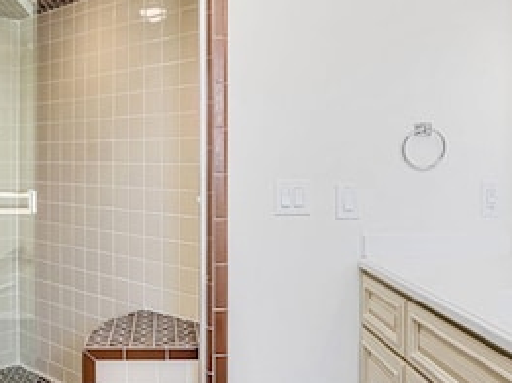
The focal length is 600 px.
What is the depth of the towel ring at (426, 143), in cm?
211.9
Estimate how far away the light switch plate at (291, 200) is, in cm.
210.7
